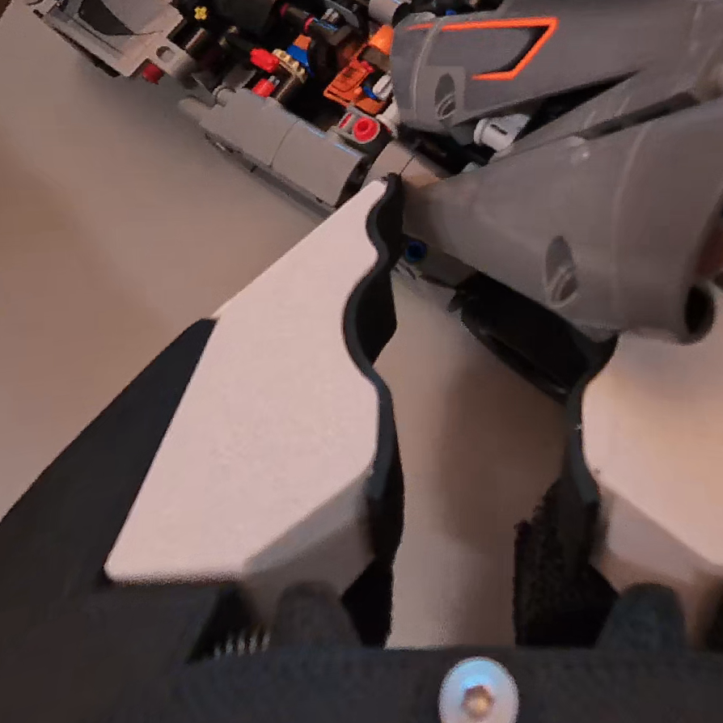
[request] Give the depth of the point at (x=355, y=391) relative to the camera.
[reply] 3.3 in.
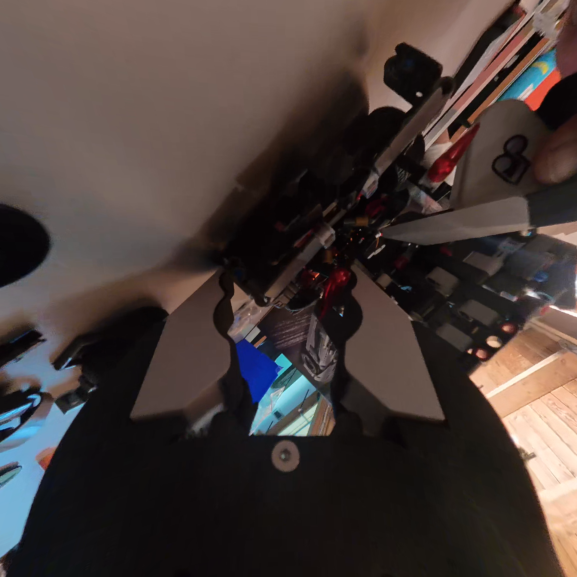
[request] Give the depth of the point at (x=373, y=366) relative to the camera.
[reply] 2.9 in.
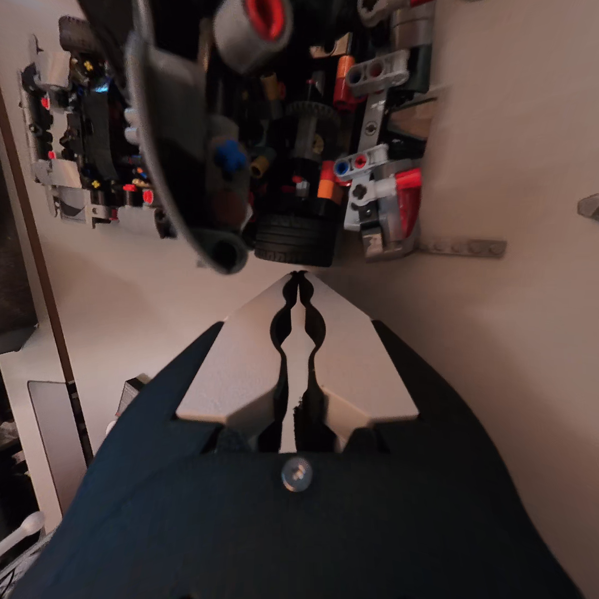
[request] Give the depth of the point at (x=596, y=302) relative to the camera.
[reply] 4.5 in.
